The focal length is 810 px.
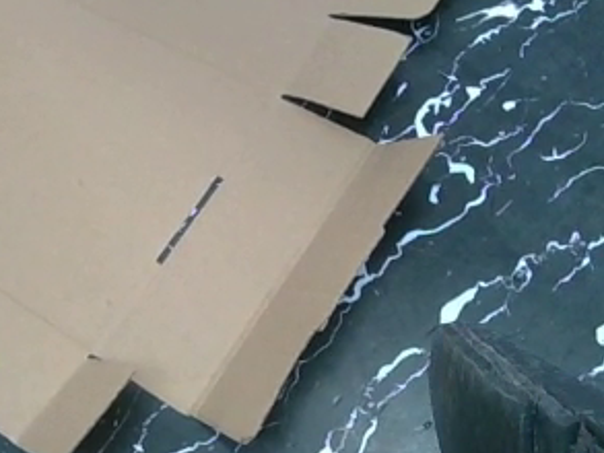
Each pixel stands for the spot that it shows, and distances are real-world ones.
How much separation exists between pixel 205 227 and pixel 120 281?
54 mm

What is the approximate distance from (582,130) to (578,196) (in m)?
0.04

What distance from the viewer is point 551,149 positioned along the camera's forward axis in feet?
1.45

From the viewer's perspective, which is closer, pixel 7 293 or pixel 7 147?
pixel 7 293

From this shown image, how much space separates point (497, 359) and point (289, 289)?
0.951 ft

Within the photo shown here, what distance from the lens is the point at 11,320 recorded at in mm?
429

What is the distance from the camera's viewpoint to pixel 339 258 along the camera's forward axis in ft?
1.27

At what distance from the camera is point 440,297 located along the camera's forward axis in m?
0.41

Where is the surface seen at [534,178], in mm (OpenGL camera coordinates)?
(121, 25, -435)

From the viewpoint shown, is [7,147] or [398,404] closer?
[398,404]

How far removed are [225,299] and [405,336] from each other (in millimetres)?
94

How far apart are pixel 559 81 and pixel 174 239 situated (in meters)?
0.23

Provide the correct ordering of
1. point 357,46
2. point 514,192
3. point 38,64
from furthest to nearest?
point 38,64, point 357,46, point 514,192

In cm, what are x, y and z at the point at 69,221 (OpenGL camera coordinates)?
(-13.2, 0.3, -45.3)

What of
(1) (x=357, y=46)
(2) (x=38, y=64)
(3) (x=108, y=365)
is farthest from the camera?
(2) (x=38, y=64)

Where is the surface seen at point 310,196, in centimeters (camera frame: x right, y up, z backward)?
(0.4, 1.6, -44.2)

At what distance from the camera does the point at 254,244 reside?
434 millimetres

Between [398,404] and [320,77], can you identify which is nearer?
[398,404]

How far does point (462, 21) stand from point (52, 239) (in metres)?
0.27

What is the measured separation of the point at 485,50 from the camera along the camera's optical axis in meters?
0.47

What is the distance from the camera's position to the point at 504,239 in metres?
0.42

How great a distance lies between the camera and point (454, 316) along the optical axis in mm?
407

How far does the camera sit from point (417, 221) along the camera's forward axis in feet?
1.41
